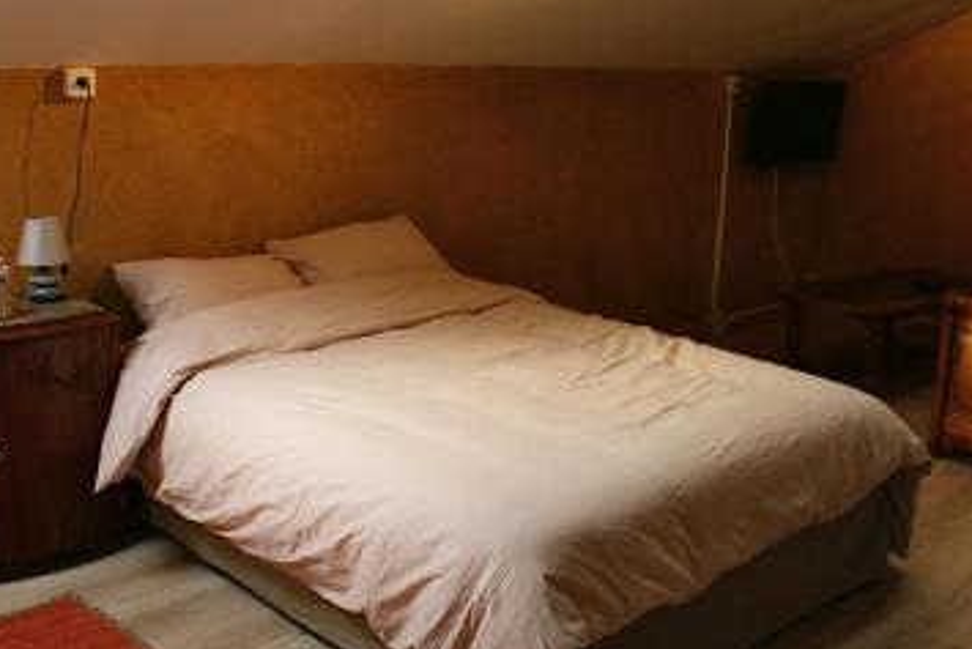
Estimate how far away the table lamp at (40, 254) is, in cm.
282.0
